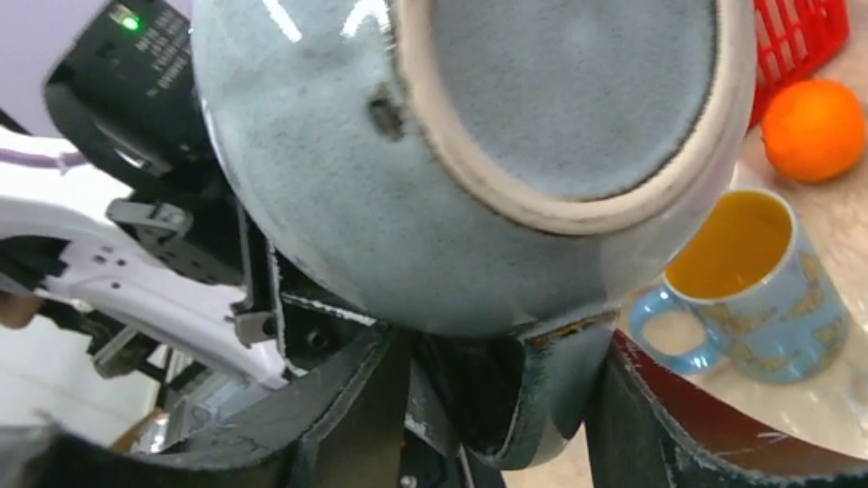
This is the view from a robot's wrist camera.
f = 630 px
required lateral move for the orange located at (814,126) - Right.
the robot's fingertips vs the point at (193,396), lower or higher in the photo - Higher.
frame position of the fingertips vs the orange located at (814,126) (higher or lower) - Lower.
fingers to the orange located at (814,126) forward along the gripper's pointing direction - 27.7 centimetres.
